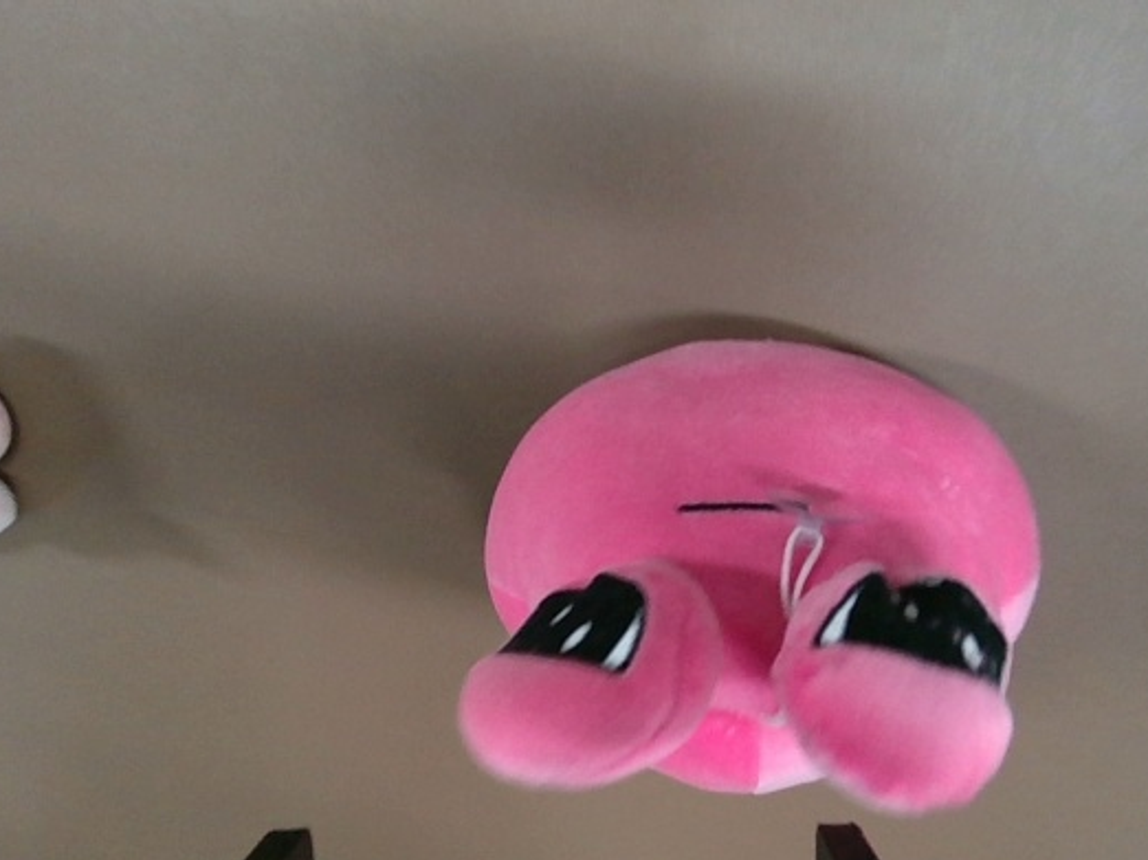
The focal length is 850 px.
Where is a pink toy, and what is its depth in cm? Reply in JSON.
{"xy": [762, 548], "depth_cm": 22.0}
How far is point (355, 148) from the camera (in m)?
0.33
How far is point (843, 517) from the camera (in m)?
0.22
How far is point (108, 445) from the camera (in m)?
0.43
